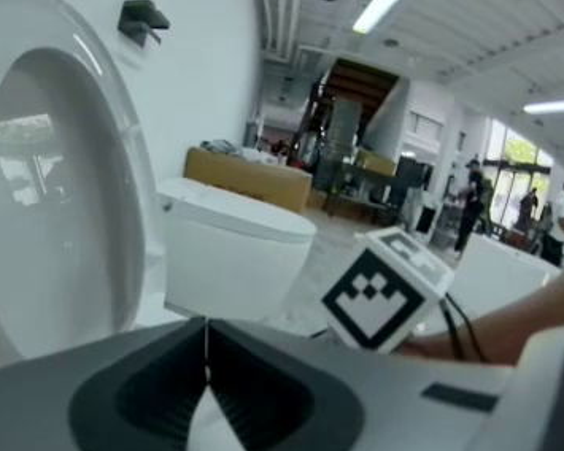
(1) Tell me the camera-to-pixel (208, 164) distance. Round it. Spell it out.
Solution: Five feet.
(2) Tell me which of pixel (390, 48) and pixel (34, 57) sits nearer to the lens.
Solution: Pixel (34, 57).
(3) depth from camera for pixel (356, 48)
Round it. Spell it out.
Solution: Twelve feet.
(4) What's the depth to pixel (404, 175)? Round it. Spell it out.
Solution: Fifteen feet.
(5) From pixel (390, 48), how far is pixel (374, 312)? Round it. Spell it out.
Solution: Fifteen feet.
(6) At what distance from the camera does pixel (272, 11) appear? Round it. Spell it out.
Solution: Eight feet.
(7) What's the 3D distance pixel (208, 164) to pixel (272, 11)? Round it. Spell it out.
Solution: Nine feet.
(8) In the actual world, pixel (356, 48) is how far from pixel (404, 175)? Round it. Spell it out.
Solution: Eight feet.
